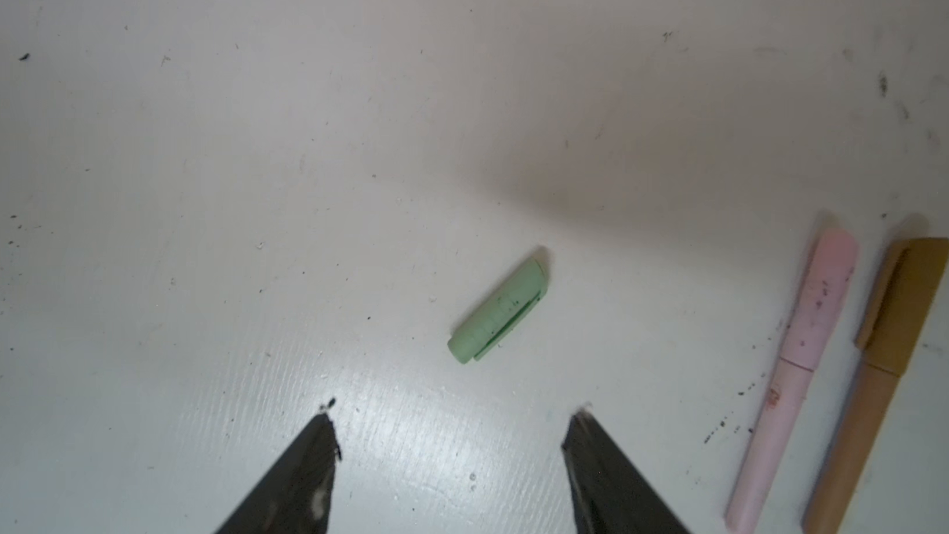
Advance the TCP 10 centimeters along its approach direction: would it remain short of the pink pen at pixel (837, 249)? (Y/N)
N

How far do I shift left or right to line up with the pale green pen cap?
I'd say 2.6 centimeters to the right.

How much more must the gripper move forward for its fingers to be level with the brown pen at pixel (914, 264)?
Still 7.7 centimeters.

Relative to my gripper, is the pink pen at pixel (837, 249) on the left or the right?
Pretty sure it's right.

Which side of the fingers is the brown pen at pixel (914, 264) on, and how far over?
Roughly 20.1 centimeters to the right for the brown pen at pixel (914, 264).

The pale green pen cap: how far in front of the fingers, along the direction the hand points?
Close to 8.5 centimeters.

